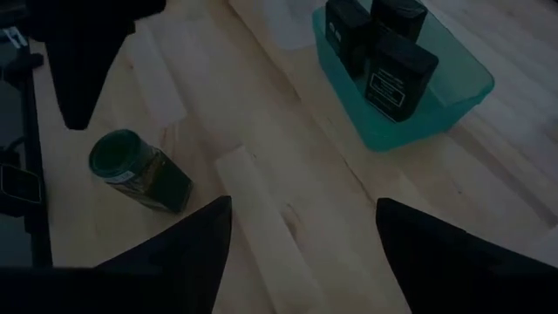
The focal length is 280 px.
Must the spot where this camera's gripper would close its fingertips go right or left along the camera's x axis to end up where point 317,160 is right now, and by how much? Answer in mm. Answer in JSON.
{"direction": "right", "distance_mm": 30}

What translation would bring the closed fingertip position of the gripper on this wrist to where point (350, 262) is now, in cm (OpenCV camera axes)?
(5.5, 8.2, 16.5)

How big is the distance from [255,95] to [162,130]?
5.15 inches

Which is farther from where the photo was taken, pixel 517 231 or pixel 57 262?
pixel 57 262

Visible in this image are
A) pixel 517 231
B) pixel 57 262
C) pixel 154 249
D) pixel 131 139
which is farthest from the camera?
pixel 57 262

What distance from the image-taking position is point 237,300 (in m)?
0.270

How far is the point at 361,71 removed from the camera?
349 mm

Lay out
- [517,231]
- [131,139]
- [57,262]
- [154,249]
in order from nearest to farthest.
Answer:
[154,249]
[131,139]
[517,231]
[57,262]

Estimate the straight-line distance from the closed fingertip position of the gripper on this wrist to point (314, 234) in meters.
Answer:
0.191

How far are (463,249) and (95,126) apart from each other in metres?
0.443

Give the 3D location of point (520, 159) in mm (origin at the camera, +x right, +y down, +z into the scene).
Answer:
(255, 0, 300)

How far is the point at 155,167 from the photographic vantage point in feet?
0.837

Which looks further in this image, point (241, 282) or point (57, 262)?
point (57, 262)

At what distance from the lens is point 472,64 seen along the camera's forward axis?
0.278 metres

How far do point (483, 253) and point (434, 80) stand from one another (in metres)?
0.329

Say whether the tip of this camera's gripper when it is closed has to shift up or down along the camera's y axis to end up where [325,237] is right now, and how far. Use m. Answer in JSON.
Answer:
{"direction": "down", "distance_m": 0.061}

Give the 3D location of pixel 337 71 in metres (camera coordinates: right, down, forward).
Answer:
(0.064, -0.100, 0.324)

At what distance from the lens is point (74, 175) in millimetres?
355

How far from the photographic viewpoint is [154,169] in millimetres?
254

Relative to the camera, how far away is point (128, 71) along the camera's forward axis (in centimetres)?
42.6

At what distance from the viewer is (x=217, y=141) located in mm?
352

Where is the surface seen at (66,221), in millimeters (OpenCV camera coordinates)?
(-251, 74, 327)

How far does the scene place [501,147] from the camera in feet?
1.011

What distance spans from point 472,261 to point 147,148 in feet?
0.810

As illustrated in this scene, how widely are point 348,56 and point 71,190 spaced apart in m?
0.373

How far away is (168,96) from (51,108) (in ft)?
0.599
